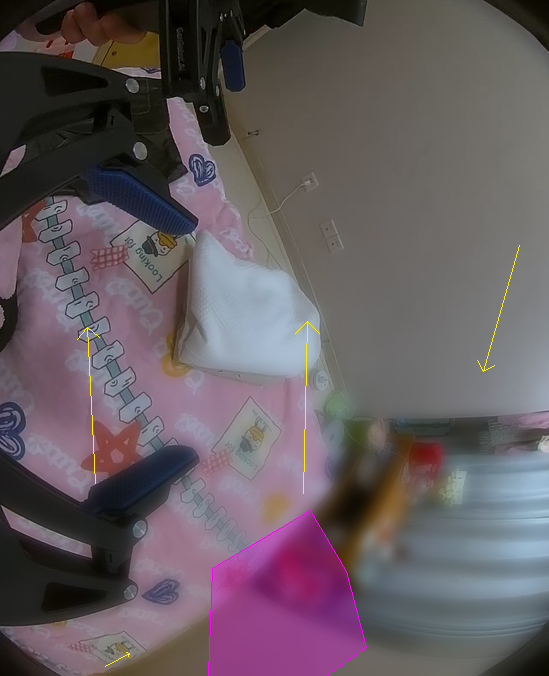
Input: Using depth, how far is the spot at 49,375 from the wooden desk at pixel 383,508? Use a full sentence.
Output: The distance separating the spot at 49,375 and the wooden desk at pixel 383,508 is roughly 1.64 metres.
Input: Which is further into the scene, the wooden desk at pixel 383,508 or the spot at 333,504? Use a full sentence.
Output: Depth comparison of the wooden desk at pixel 383,508 and the spot at 333,504: the farther is the spot at 333,504.
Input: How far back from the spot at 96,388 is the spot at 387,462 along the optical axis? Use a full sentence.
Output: The range offset of the spot at 387,462 beyond the spot at 96,388 is 1.20 metres.
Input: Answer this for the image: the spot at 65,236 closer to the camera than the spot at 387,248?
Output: yes
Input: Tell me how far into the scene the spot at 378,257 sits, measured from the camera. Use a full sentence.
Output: From the lens, the spot at 378,257 is about 1.27 metres away.
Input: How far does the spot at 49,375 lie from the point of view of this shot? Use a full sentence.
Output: The spot at 49,375 lies at roughly 0.36 metres from the camera.
